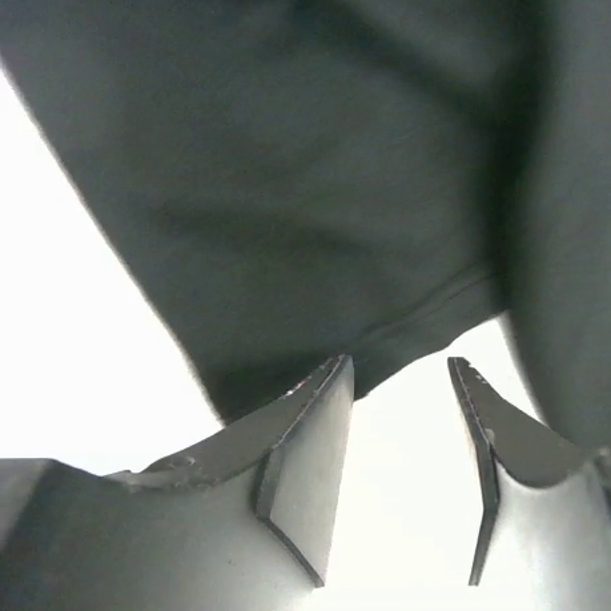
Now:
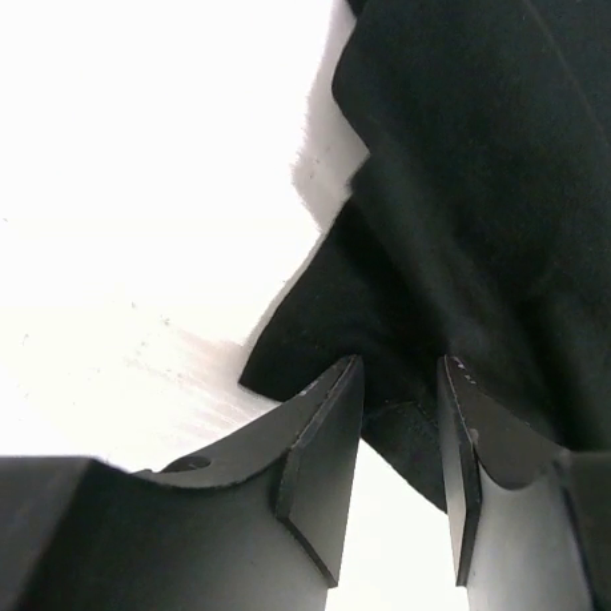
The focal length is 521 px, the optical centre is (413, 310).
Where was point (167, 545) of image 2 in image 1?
on the gripper
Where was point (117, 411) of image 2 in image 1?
out of view
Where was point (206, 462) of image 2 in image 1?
on the gripper
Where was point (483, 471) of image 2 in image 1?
on the gripper
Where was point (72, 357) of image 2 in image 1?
out of view
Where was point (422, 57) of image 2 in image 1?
out of view
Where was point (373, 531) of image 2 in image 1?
hidden
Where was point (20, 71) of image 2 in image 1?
out of view
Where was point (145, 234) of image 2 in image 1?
out of view
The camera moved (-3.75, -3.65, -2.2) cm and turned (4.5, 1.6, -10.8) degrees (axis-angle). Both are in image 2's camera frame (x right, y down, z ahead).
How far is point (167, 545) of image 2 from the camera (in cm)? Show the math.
In image 1: it moves with the camera, so can't triangulate
Depth by eye ≈ 4.3 cm
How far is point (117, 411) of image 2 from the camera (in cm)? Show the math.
In image 1: out of view, so can't triangulate
Depth by eye ≈ 12.8 cm
